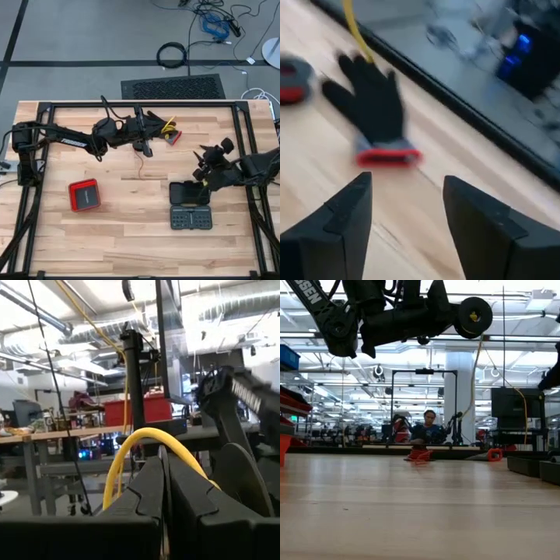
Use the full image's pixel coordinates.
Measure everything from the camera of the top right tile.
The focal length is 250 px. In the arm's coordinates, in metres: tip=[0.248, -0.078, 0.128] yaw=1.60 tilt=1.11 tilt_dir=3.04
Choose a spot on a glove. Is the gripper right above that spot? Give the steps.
Glove: pixel (373, 105)
Where the gripper would land: (357, 273)
Gap right in the image ~ 0.003 m
Gap up in the image ~ 0.203 m
Image right, in the arm's axes = (cos(yaw), sin(yaw)) = (cos(1.60), sin(1.60)) = (-0.029, 1.000)
Image up, in the arm's axes = (-sin(yaw), cos(yaw)) = (-1.000, -0.029)
Move = gap right * image right + gap up * image up = 0.003 * (-0.029, 1.000) + 0.203 * (-1.000, -0.029) = (-0.203, -0.003) m
New position = tip + move = (0.248, -0.078) + (-0.203, -0.003) = (0.045, -0.081) m
Length of the move = sqrt((-0.203)**2 + (-0.003)**2) = 0.203 m
Lined up (within 0.02 m)? 0.203 >= 0.02, so no
